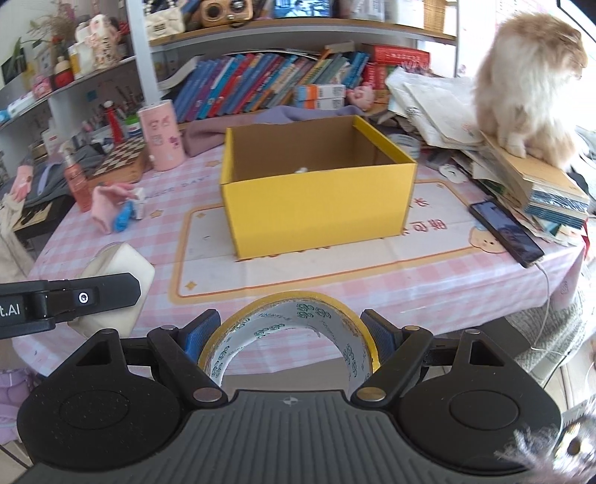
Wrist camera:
**Give a pixel on a yellow cardboard box, and its distance along the optical axis in m.**
(317, 194), 0.318 m

